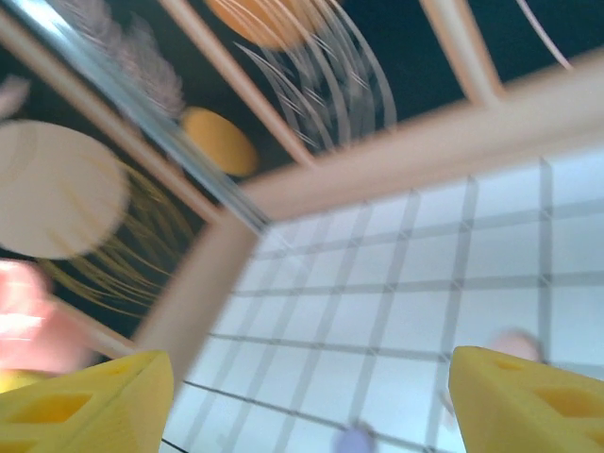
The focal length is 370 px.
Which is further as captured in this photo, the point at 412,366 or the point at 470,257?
the point at 470,257

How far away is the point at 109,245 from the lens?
0.73 meters

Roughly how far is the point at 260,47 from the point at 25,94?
43.9 cm

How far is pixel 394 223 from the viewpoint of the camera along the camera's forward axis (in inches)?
25.17

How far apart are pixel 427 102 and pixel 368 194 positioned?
0.23m

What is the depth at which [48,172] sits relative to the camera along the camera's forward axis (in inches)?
26.53

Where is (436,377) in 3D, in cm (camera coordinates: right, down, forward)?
(15.3, 16.7, 42.1)

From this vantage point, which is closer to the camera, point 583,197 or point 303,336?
point 583,197

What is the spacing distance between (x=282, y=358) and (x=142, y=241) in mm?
396

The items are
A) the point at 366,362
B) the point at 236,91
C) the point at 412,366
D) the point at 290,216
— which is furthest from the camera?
the point at 290,216

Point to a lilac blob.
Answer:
(357, 439)

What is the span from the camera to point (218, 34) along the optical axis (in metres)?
0.60

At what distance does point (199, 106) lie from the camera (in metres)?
0.75

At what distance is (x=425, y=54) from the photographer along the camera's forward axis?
0.50 metres

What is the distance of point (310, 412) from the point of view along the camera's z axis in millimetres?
496

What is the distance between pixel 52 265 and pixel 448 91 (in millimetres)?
716

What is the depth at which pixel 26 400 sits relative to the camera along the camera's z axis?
68mm

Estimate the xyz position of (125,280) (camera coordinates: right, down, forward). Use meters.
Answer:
(-0.351, 0.101, 0.742)
